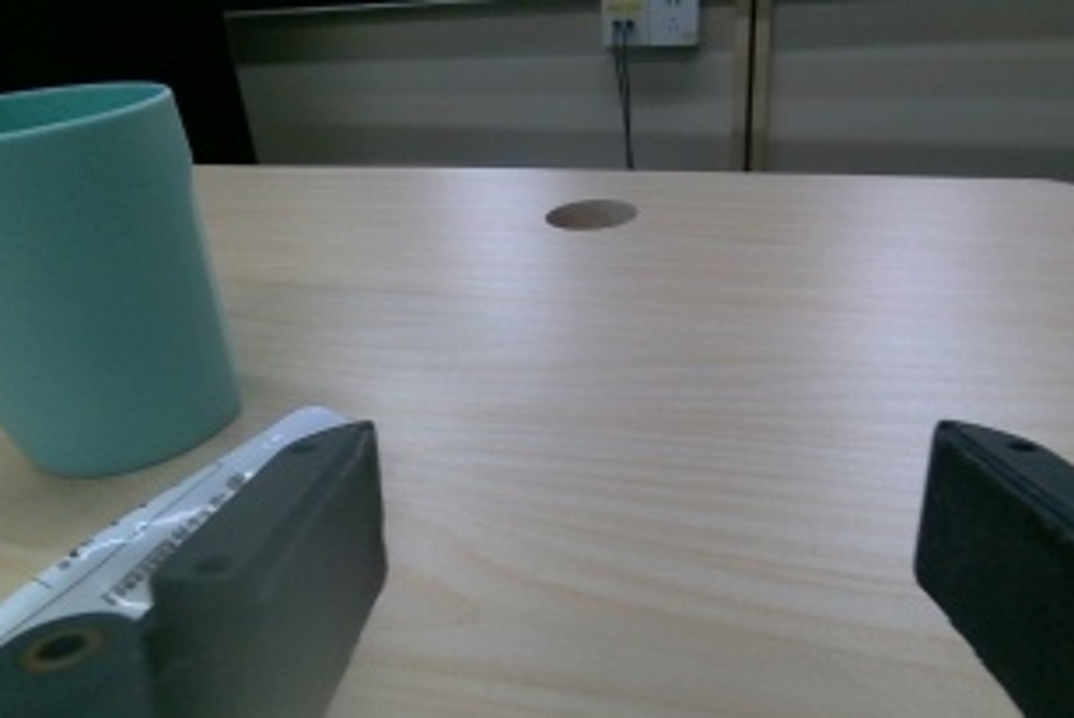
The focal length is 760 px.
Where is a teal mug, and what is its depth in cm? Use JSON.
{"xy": [22, 218], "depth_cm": 18.6}
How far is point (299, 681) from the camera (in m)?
0.07
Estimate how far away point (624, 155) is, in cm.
146.2
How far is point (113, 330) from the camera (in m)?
0.21
